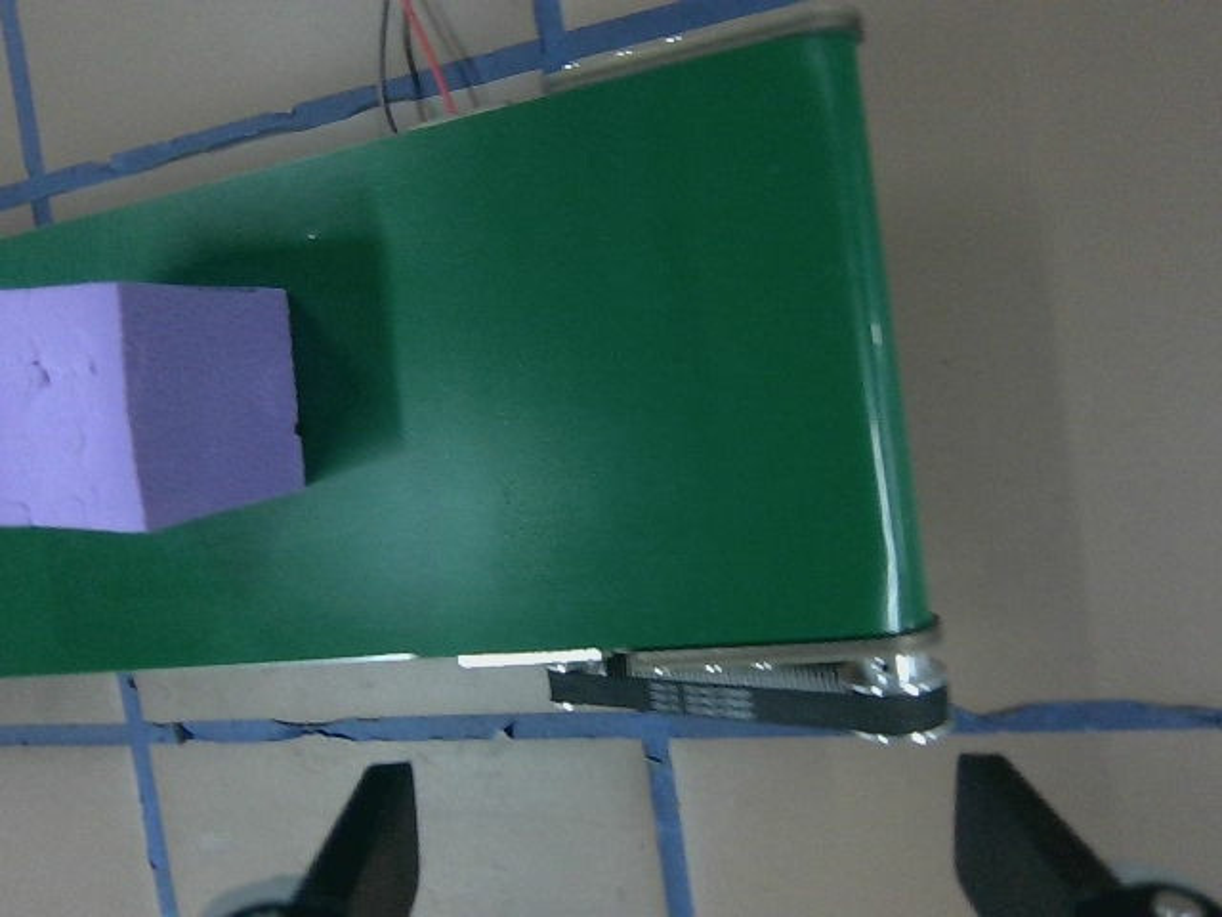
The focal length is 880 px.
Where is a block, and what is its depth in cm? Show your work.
Position in the image: (149, 396)
Edge pixels: (151, 285), (151, 530)
Span in pixels = 530 - 285 = 245 px
Real span ≈ 6.2 cm
Depth = focal length * real span / span in pixels = 880 * 6.2 / 245 = 22.3 cm
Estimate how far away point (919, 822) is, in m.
0.296
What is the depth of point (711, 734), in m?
0.314
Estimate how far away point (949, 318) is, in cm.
27.7
